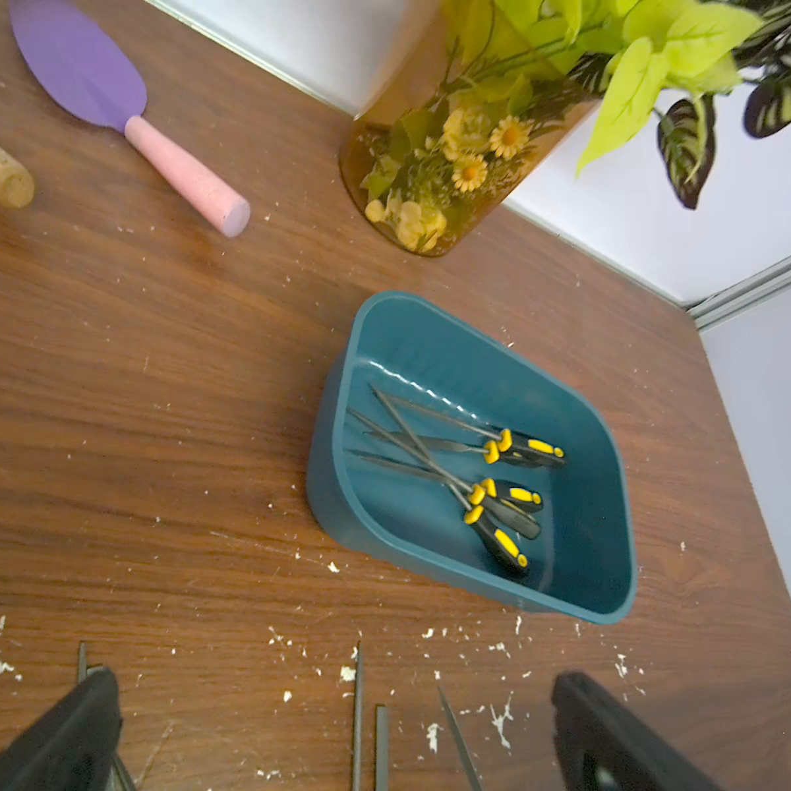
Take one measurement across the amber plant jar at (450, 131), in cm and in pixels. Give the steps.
Physical span ≈ 12.8 cm
Edge pixels: (391, 79), (513, 187)
Span in pixels = √((513 − 391)² + (187 − 79)²) = 163 px
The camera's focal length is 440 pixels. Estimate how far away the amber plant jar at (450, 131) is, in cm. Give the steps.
Depth = focal length × physical span / span in pixels = 440 × 12.8 / 163 = 34.6 cm
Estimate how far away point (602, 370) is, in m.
0.523
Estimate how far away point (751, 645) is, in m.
0.479
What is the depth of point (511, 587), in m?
0.254
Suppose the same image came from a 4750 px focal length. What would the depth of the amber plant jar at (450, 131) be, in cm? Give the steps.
Depth = focal length × physical span / span in pixels = 4750 × 12.8 / 163 = 373.0 cm
